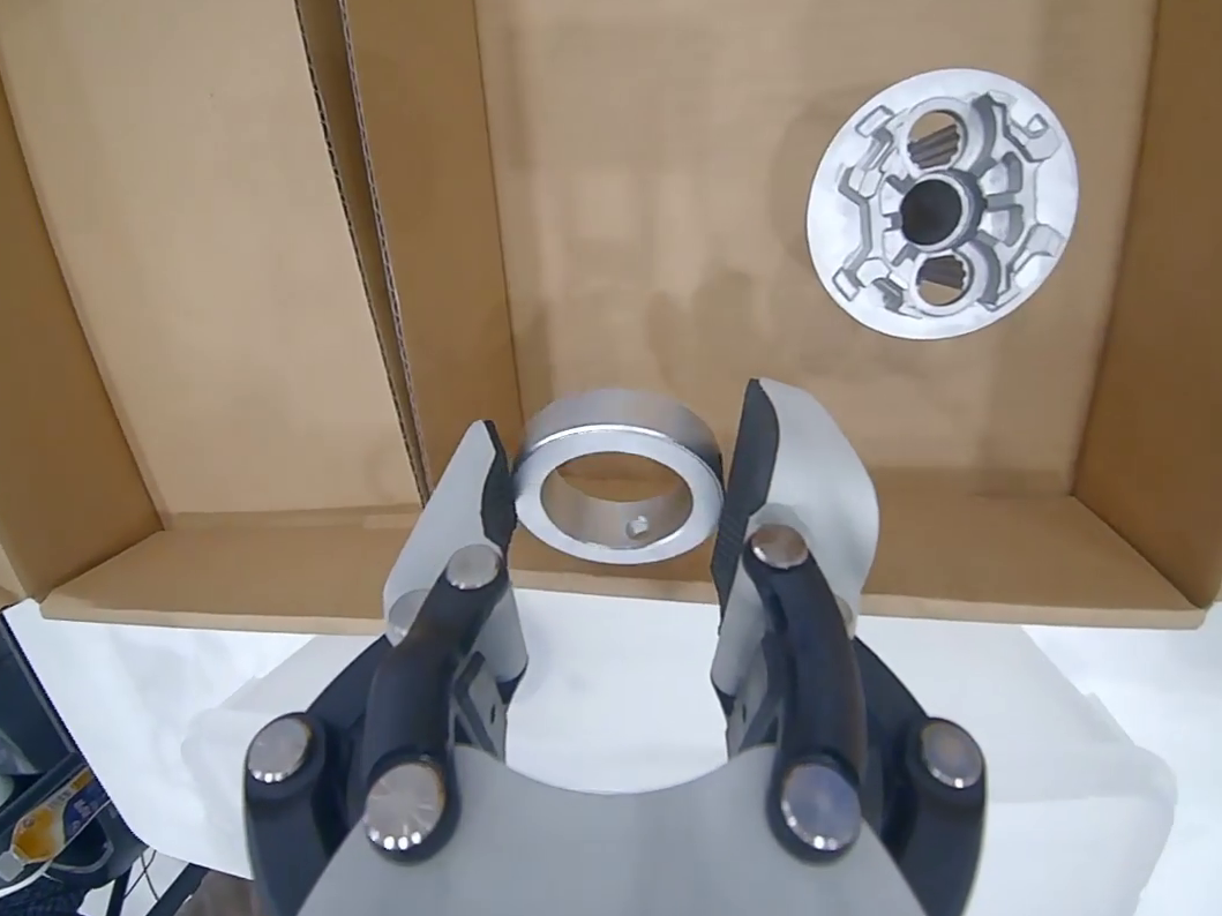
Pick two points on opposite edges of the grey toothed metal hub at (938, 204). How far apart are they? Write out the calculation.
Physical size ≈ 6.4 cm
Edge pixels: (809, 204), (1076, 204)
Size in pixels = 1076 - 809 = 267 px
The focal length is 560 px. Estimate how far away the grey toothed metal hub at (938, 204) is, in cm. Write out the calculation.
Distance from the camera = focal length * physical size / size in pixels = 560 * 6.4 / 267 = 13.4 cm
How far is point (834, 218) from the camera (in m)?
0.145
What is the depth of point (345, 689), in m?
0.077
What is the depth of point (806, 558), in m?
0.086
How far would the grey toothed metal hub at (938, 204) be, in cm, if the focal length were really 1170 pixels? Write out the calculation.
Distance from the camera = focal length * physical size / size in pixels = 1170 * 6.4 / 267 = 28.0 cm
